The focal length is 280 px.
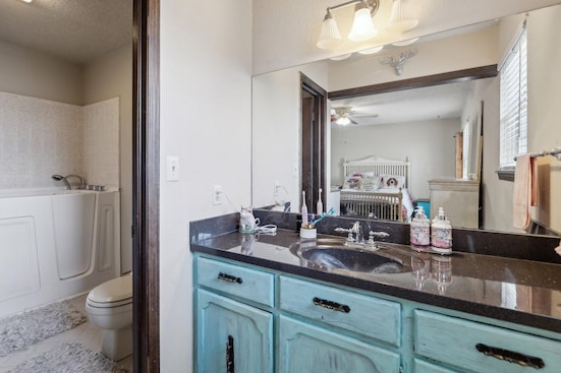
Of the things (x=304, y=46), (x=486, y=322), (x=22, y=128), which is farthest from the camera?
(x=22, y=128)

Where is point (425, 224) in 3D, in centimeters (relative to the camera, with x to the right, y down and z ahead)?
(64, 17, 131)

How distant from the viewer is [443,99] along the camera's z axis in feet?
4.60

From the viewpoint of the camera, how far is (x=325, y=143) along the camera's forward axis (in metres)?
1.72

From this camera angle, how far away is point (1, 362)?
165 cm

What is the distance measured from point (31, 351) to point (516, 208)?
9.10ft

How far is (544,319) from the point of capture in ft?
2.40

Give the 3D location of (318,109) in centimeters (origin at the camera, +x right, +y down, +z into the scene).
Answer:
(23, -48, 174)

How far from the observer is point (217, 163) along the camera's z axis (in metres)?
1.57

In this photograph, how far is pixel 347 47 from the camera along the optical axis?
1534 millimetres

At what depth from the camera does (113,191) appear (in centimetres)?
283

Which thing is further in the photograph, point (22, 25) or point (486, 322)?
point (22, 25)

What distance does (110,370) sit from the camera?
1.63 meters

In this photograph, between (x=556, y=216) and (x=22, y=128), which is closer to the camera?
(x=556, y=216)

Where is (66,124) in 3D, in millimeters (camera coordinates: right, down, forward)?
(-2471, -717, 3093)

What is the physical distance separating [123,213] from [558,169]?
3206 mm

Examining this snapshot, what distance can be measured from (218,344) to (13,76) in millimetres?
3442

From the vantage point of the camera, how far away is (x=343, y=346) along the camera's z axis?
1003mm

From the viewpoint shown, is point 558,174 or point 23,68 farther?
point 23,68

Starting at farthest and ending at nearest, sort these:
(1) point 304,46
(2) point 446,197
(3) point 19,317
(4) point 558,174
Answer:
1. (3) point 19,317
2. (1) point 304,46
3. (2) point 446,197
4. (4) point 558,174

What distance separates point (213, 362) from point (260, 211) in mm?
831

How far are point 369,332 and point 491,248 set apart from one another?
701 millimetres

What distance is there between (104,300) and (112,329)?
217 millimetres
